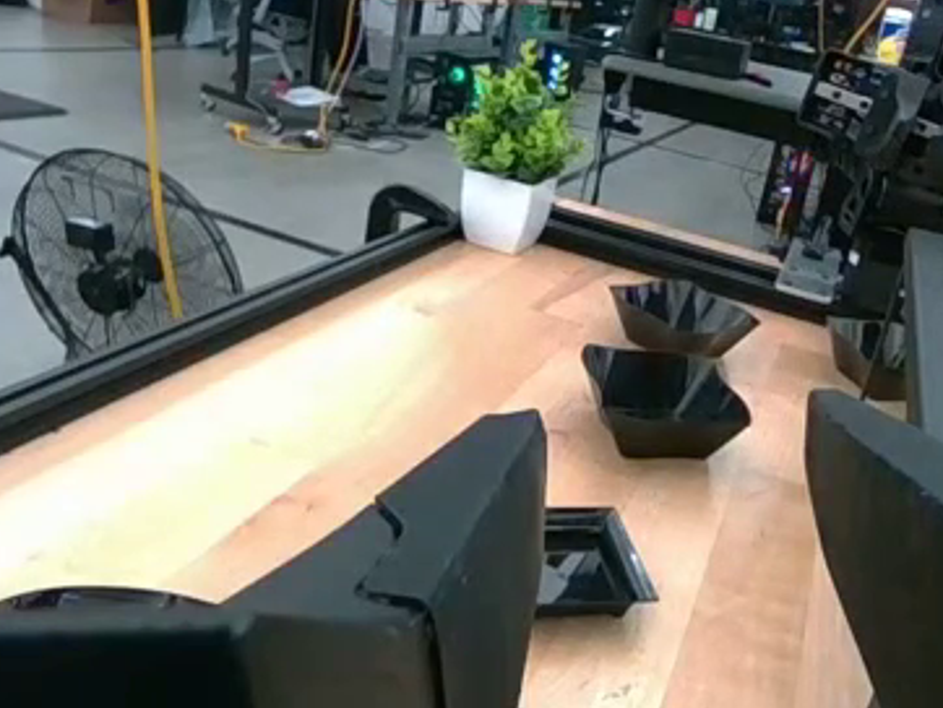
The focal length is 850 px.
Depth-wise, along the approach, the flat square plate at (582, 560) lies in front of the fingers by 21.4cm.
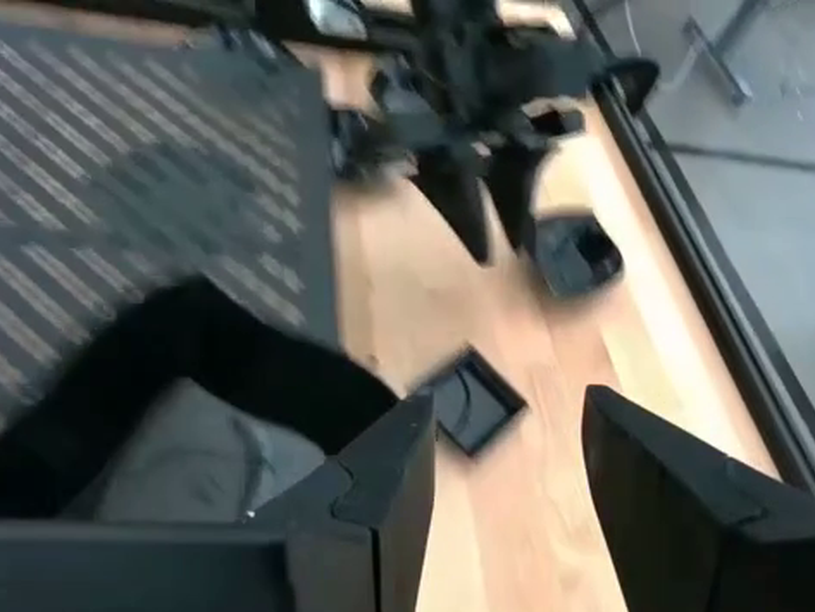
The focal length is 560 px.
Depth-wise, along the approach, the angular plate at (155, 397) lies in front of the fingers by 5.4cm.
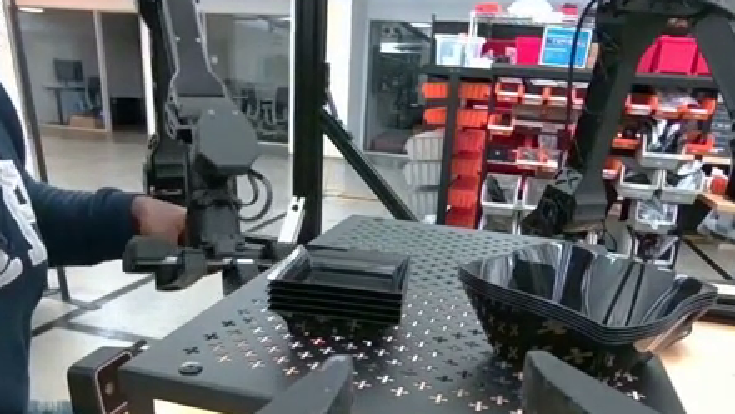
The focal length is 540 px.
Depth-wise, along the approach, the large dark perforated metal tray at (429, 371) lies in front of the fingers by 11.3cm.
